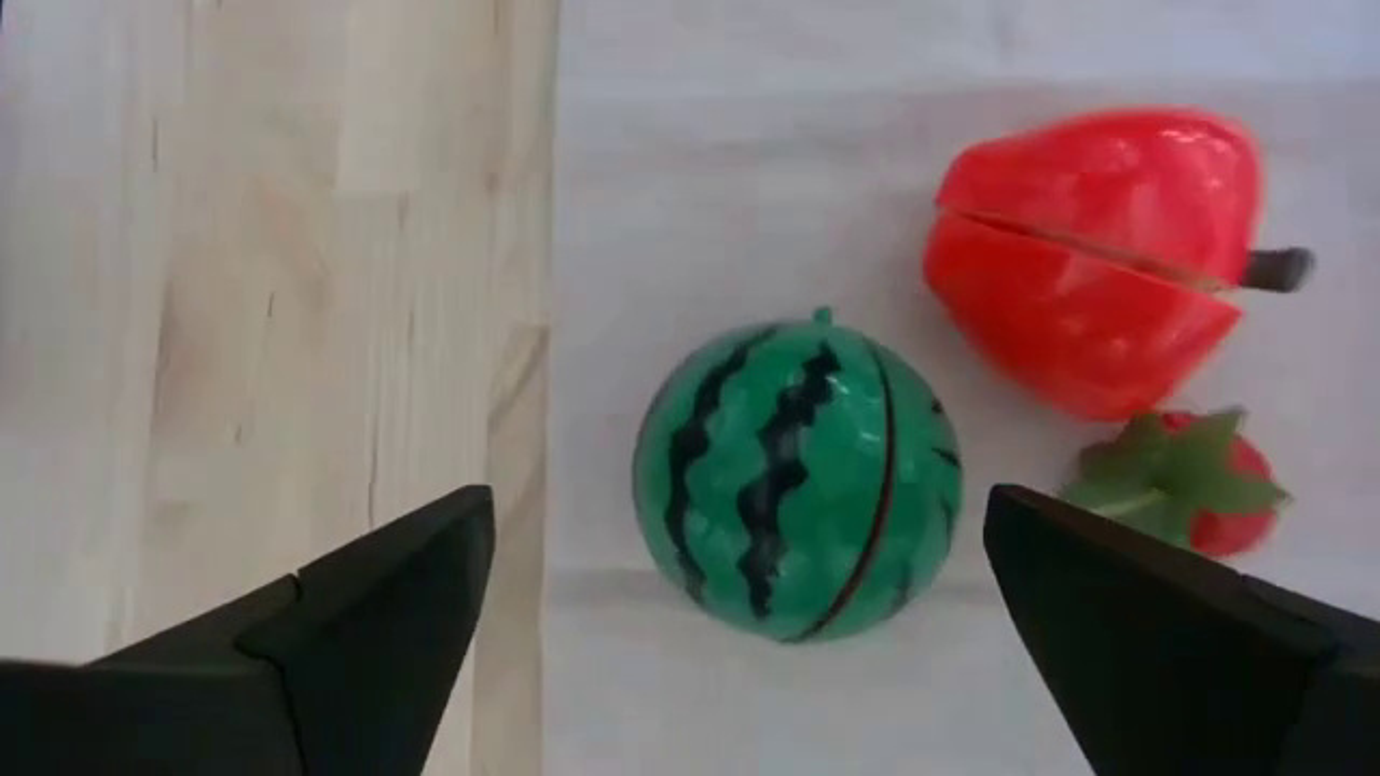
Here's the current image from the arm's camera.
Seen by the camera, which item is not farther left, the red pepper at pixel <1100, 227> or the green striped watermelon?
The red pepper.

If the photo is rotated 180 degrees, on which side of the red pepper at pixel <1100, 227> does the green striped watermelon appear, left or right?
Right.

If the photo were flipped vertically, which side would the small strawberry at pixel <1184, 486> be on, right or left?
Right.

